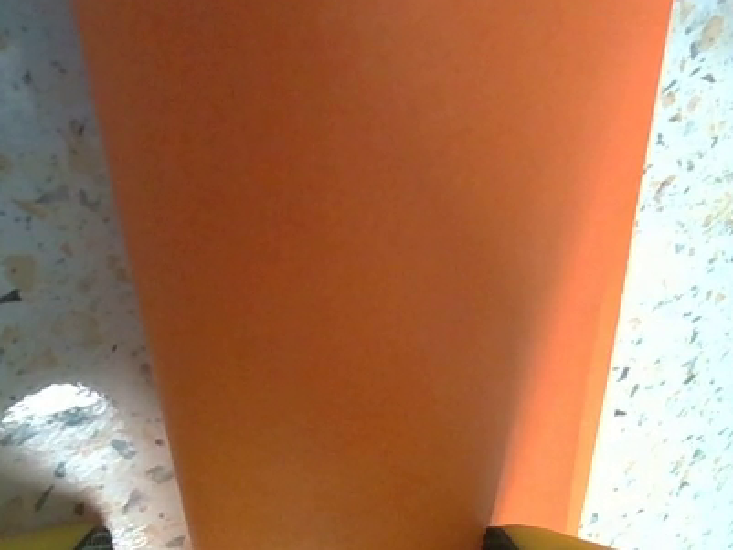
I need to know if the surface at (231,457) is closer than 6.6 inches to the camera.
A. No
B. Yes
B. Yes
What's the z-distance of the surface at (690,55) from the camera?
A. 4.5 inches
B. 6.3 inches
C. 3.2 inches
A. 4.5 inches
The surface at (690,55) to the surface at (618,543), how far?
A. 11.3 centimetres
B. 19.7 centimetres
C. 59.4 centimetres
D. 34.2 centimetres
A. 11.3 centimetres
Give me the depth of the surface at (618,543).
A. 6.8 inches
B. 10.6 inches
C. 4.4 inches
A. 6.8 inches
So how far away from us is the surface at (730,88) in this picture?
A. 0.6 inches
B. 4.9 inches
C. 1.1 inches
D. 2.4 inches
B. 4.9 inches
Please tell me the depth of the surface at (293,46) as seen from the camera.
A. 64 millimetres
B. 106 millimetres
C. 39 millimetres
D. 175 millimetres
A. 64 millimetres
